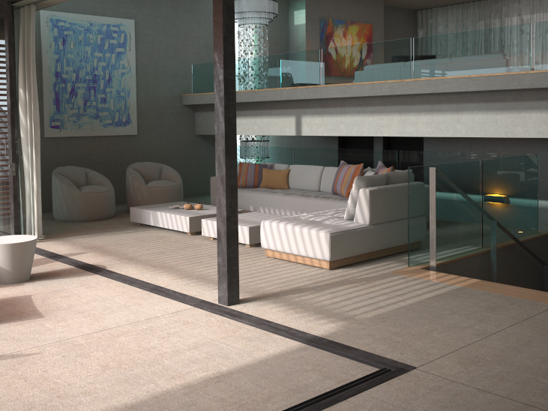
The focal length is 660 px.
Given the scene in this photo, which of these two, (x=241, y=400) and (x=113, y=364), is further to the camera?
(x=113, y=364)

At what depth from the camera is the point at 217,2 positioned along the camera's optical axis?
5.02m

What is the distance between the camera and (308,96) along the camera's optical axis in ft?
32.9

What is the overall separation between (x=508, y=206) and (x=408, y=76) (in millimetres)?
2245

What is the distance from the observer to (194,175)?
12809 mm

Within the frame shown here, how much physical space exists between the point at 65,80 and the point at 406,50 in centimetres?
560

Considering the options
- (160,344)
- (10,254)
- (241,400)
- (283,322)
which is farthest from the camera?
(10,254)

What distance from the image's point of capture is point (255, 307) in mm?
5244

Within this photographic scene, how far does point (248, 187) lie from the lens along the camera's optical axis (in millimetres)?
10419

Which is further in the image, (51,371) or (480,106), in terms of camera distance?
(480,106)

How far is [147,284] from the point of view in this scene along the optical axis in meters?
5.99

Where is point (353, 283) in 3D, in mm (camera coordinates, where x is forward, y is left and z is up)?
(5931, -701, -686)

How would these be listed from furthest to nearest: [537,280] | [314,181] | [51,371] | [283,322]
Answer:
[314,181] > [537,280] > [283,322] > [51,371]

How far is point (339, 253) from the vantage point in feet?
21.2

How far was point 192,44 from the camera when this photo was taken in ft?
41.0

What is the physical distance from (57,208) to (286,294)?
17.8 ft

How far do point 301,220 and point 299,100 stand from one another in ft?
13.4

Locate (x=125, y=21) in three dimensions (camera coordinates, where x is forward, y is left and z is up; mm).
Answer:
(11452, 2621, 3244)

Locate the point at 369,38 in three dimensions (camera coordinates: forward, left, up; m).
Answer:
(15.18, -2.22, 3.88)

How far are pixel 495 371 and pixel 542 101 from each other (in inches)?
187

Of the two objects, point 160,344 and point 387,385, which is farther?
point 160,344

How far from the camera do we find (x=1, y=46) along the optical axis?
7.93 m

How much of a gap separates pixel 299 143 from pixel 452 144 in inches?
135
